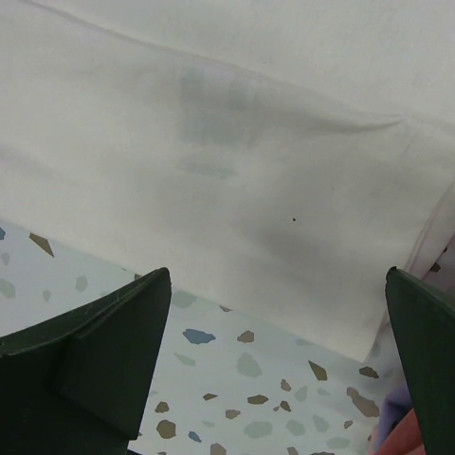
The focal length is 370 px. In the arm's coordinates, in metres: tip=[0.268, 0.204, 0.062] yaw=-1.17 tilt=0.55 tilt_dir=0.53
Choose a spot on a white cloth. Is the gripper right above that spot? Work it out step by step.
White cloth: pixel (143, 155)
Spot straight below the gripper: (285, 234)
Offset right in the picture: about -0.072 m
Offset up in the picture: about 0.041 m
Picture right, in the arm's axes = (cos(yaw), sin(yaw)) = (cos(-1.17), sin(-1.17)) = (0.390, -0.921)
Picture up, in the arm's axes = (-sin(yaw), cos(yaw)) = (0.921, 0.390)
Move = offset right * picture right + offset up * picture up = -0.072 * (0.390, -0.921) + 0.041 * (0.921, 0.390) = (0.010, 0.082) m
Target = tip + move = (0.268, 0.204) + (0.010, 0.082) = (0.278, 0.286) m
Distance to move = sqrt(0.010^2 + 0.082^2) = 0.083 m
Lined up (within 0.02 m)? 0.083 >= 0.02, so no
